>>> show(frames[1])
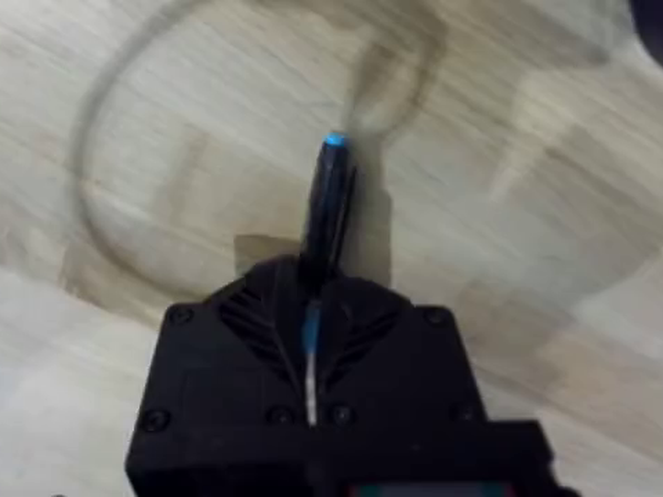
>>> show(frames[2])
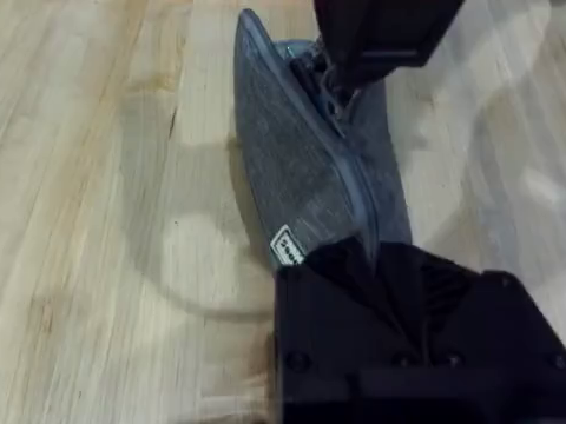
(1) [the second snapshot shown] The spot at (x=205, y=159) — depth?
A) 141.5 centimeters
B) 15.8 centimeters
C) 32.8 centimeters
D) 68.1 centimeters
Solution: C)
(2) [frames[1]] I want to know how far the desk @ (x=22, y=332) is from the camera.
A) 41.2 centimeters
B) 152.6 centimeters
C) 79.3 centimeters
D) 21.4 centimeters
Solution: D)
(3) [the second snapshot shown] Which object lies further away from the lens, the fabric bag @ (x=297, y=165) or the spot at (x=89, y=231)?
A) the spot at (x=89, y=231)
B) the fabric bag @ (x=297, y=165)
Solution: A)
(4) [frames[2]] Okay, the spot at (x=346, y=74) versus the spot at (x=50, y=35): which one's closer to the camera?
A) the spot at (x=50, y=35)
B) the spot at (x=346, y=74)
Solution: B)
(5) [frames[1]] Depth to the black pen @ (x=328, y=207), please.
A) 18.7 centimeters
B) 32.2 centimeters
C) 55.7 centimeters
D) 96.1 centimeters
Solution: A)
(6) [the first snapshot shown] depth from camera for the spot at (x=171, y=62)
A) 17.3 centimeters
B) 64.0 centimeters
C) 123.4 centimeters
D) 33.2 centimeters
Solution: A)
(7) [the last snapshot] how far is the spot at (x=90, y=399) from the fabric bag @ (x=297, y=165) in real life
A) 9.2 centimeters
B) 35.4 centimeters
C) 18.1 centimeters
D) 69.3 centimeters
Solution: C)
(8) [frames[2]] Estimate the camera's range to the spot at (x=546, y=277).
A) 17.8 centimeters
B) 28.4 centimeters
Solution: B)
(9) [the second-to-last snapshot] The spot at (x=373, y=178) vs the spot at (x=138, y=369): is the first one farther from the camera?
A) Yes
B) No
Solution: B)
